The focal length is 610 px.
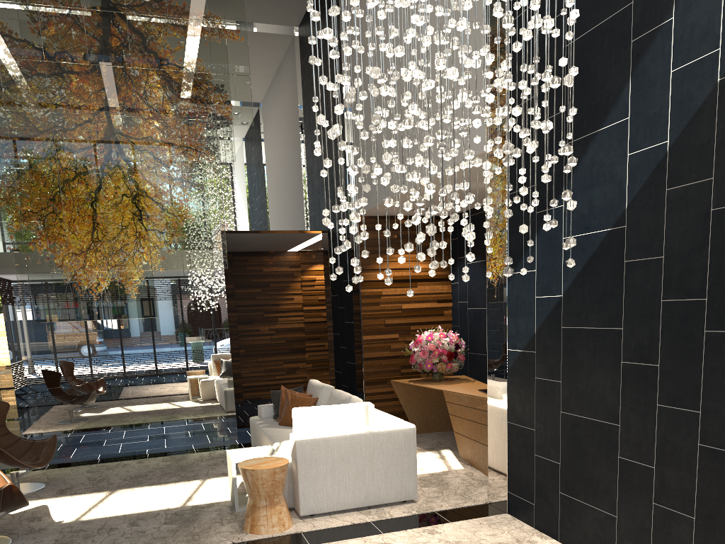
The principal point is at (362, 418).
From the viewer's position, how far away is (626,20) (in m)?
3.20

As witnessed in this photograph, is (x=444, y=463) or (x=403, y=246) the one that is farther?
(x=403, y=246)

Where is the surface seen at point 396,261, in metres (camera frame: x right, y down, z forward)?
(0.43, -2.03, 7.88)

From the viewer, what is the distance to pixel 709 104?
2.79m

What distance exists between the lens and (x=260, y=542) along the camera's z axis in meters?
4.48

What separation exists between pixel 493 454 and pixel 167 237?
487cm

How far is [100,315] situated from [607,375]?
596 cm

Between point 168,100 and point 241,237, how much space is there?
238 cm

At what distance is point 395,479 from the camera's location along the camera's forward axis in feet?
16.7

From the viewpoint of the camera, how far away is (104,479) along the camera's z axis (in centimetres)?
640

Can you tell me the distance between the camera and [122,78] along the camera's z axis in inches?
275

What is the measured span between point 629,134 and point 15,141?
21.3 ft

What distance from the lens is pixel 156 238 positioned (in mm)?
7355

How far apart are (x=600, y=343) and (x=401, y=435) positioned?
188cm

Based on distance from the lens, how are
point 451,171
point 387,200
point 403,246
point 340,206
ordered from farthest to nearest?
point 403,246 > point 451,171 > point 340,206 > point 387,200

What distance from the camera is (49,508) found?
5.49 meters

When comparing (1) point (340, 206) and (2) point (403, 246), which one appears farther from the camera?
(2) point (403, 246)

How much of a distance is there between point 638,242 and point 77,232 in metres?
6.24

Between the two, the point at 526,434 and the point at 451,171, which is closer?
the point at 451,171

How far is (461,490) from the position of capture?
5489 millimetres

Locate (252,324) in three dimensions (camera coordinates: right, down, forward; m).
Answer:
(-2.10, -1.79, 11.66)

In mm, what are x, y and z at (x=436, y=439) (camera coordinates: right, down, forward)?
(923, 259, 7620)

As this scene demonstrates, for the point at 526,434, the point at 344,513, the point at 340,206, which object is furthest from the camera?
the point at 344,513
